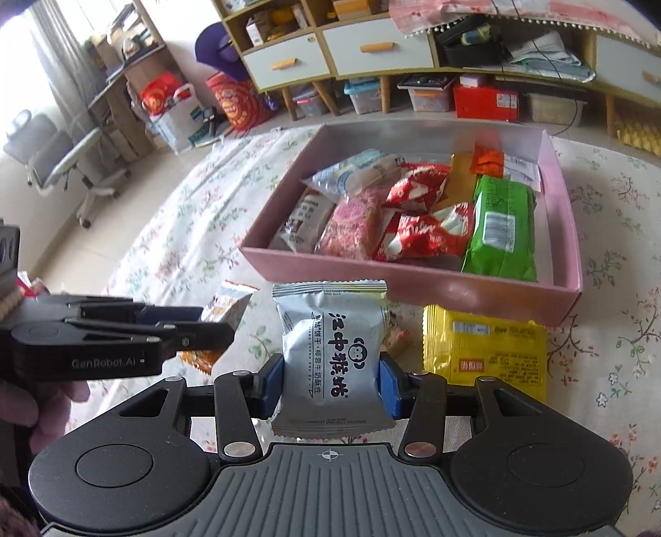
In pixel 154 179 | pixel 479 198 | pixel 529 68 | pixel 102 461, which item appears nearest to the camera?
pixel 102 461

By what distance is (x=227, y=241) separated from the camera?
1.076ft

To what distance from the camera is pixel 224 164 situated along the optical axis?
1.492ft

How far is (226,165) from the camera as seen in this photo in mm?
448

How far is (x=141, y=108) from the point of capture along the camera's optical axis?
140.1 centimetres

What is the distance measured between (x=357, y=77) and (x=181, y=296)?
1.027m

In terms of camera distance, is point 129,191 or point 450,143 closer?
point 450,143

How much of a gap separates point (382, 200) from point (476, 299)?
118mm

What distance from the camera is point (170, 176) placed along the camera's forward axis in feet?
4.858

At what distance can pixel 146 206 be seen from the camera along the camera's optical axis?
1371mm

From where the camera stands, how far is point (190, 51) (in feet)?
4.152

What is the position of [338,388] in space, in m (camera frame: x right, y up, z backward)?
(0.003, -0.042, -0.119)

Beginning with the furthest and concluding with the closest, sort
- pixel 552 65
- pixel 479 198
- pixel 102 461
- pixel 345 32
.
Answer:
pixel 345 32
pixel 552 65
pixel 479 198
pixel 102 461

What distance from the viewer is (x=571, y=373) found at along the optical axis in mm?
148

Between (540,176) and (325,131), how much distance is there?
0.241 m

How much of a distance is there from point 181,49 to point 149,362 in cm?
200.2

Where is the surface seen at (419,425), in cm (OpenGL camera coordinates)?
(2.1, -3.3, -6.5)

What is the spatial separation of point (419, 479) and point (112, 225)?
190.8 centimetres

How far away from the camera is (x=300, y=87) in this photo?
1112mm

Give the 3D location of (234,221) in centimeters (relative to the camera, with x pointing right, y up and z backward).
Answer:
(-11.3, 7.5, -34.5)

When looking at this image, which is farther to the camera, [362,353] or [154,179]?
[154,179]

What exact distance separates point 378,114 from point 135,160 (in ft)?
6.675

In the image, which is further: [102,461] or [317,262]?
[317,262]
